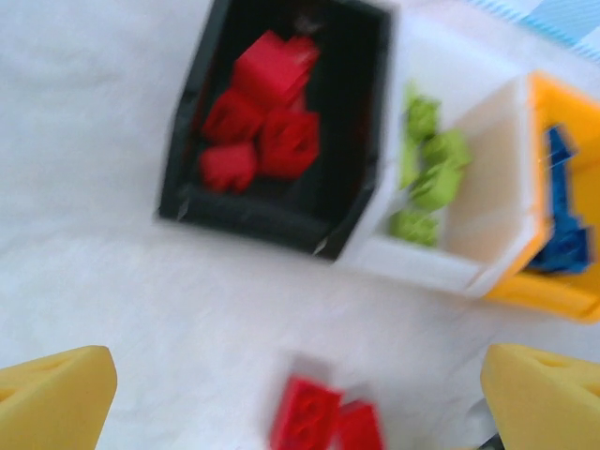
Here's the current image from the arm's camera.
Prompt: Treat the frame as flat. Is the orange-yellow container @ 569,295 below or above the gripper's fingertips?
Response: above

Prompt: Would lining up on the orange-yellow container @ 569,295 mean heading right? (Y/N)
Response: Y

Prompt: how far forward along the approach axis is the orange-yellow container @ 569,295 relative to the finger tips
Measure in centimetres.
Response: 16.8 centimetres

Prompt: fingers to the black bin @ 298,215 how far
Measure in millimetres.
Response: 149 millimetres

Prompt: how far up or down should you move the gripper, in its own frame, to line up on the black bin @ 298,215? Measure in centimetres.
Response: down by 2.5 centimetres

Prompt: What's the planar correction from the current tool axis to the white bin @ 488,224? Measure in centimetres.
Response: right by 14.7 centimetres, down by 4.8 centimetres

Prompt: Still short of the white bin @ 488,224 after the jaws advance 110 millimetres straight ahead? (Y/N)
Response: Y

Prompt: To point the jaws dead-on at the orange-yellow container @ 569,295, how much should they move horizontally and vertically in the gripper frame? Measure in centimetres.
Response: right by 21.9 centimetres, down by 10.5 centimetres

